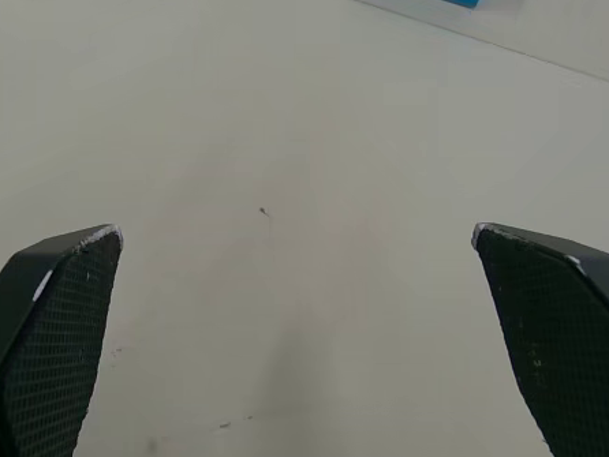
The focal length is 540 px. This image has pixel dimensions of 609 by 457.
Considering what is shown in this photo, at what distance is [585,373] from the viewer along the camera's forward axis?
0.248 feet

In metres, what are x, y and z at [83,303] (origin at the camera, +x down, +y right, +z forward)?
(0.011, -0.034, 0.081)

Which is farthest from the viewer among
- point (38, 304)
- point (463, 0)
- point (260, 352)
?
point (463, 0)

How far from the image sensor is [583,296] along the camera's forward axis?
0.075 meters

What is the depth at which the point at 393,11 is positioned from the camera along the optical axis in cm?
32.8

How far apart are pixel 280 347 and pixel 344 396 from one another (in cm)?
2.6

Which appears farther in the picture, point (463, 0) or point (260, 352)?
point (463, 0)

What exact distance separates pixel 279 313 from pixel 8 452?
5.15 inches

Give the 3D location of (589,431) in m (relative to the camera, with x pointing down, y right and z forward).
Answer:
(0.027, 0.037, 0.076)

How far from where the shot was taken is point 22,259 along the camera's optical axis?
0.233ft

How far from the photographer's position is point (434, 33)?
0.319m

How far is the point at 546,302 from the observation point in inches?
3.31

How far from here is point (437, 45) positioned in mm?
311

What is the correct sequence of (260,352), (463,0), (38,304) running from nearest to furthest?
(38,304)
(260,352)
(463,0)

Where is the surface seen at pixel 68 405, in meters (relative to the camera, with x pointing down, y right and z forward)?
(0.025, -0.033, 0.075)

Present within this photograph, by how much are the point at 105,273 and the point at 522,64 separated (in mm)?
285

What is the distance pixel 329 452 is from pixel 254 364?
0.035 meters

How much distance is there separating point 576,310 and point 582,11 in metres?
0.342

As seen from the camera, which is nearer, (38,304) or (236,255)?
(38,304)

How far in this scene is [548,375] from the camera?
0.085 metres

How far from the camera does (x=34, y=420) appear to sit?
0.064m

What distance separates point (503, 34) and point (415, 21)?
5.2cm
